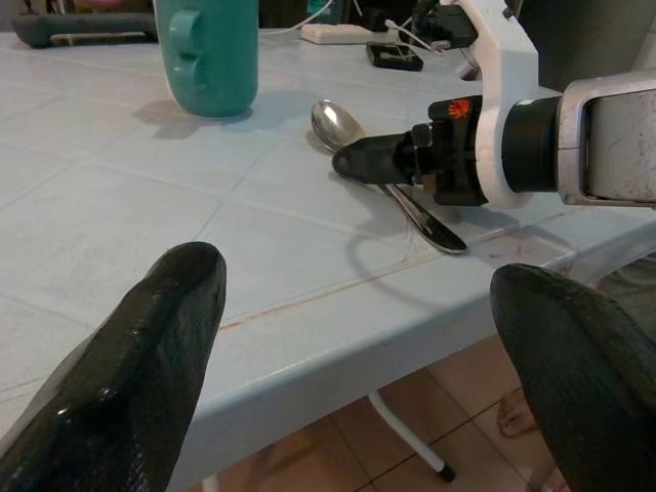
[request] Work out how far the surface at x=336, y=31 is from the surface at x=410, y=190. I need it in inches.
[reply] about 22.2in
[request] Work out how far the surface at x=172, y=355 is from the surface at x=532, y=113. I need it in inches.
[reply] about 7.6in
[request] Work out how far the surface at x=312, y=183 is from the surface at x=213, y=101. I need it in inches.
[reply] about 5.0in
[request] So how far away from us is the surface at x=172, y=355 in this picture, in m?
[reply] about 0.068m
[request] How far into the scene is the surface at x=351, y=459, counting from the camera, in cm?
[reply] about 84.4cm
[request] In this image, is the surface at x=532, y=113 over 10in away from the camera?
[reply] nope
